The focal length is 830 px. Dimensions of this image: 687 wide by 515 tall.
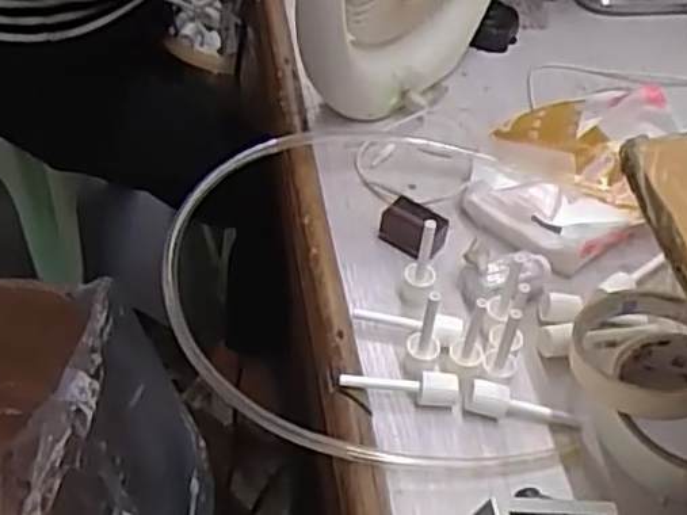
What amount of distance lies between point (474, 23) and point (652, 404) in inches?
14.12

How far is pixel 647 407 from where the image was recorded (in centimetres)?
42.8

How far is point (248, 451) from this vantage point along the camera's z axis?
3.793ft

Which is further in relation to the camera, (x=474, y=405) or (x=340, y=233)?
(x=340, y=233)

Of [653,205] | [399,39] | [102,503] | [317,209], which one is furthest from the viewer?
[102,503]

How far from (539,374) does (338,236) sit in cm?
16.2

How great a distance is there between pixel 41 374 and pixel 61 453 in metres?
0.286

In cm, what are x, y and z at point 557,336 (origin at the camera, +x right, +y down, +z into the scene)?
(12.5, 4.6, 49.1)

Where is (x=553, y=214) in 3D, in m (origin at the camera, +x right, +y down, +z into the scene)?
(0.128, -0.026, 0.512)

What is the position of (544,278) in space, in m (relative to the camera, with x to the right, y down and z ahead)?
(0.121, 0.013, 0.507)

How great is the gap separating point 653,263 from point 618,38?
278 millimetres

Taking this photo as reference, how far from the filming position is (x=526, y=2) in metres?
0.752

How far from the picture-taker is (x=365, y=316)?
19.41 inches

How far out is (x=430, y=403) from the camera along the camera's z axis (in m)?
0.458

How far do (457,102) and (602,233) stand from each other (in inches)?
7.14

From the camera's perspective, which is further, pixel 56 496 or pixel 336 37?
pixel 56 496

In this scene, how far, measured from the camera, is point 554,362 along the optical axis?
48.5cm

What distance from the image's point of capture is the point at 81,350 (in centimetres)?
76.4

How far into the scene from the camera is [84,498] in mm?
712

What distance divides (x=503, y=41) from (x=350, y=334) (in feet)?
1.081

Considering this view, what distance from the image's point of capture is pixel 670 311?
19.00 inches

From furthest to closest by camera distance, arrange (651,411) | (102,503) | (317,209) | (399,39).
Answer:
(102,503) → (399,39) → (317,209) → (651,411)
